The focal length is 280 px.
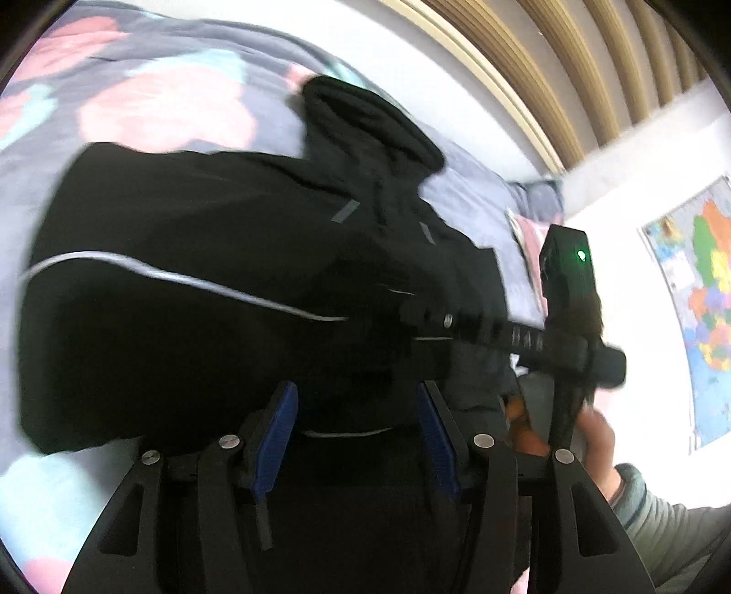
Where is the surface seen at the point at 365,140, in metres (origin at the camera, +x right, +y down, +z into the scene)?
(0.007, -0.248, 0.358)

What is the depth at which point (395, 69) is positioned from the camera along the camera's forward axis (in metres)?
0.477

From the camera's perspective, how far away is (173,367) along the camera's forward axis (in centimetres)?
13.5

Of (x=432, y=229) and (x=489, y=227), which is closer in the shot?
(x=432, y=229)

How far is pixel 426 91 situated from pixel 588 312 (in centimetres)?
68.4

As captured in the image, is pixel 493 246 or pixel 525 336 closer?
pixel 525 336

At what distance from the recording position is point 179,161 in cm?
17.9

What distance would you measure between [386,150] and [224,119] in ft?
0.826

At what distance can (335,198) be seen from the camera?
28.3 centimetres

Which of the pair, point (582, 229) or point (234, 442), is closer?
point (234, 442)

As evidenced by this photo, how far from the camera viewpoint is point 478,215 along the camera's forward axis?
599 millimetres

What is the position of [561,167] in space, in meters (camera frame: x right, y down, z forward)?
(0.730, -0.520, 0.729)

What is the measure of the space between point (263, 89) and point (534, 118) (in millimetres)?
751

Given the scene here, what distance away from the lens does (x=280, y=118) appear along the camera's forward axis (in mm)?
300

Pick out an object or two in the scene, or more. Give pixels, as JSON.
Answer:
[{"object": "coloured map", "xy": [702, 293]}, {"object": "floral bedcover", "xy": [150, 96]}, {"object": "slatted wooden headboard", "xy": [562, 78]}]

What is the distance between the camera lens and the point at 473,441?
0.073m

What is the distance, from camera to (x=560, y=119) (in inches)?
21.69

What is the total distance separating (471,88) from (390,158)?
0.436 metres
